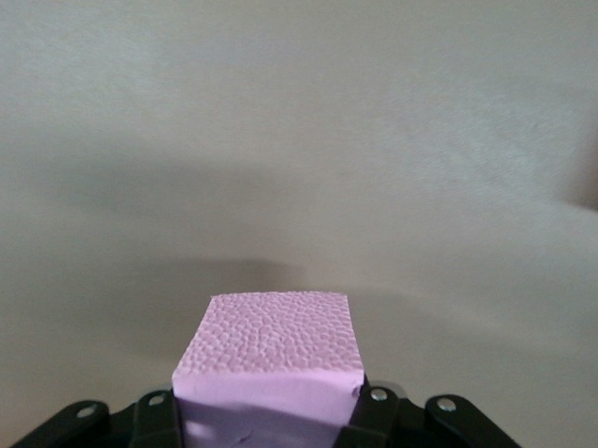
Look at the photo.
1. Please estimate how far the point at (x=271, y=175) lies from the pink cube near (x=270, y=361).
0.130 meters
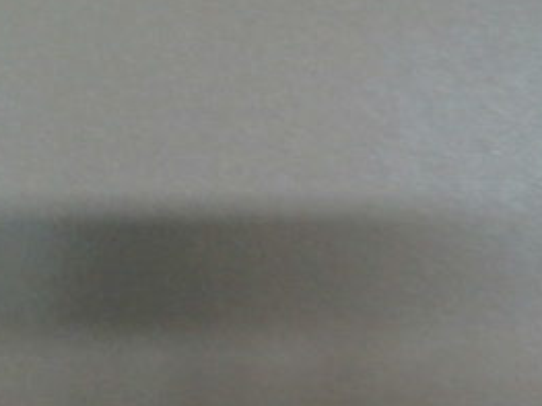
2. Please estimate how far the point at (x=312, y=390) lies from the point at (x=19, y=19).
0.112 meters
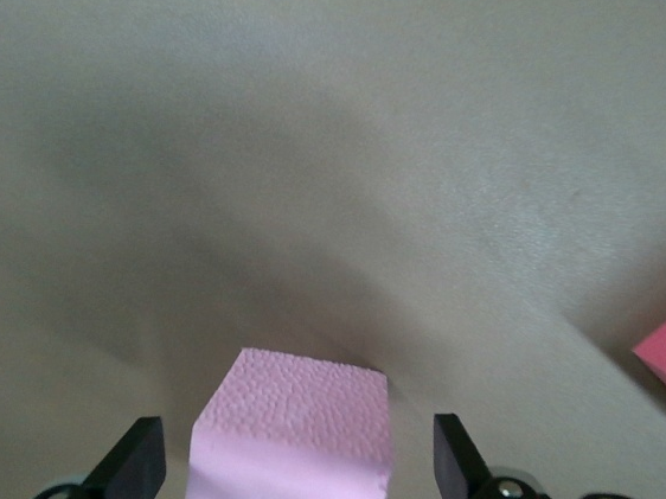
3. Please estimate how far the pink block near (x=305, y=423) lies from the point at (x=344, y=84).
0.118 meters
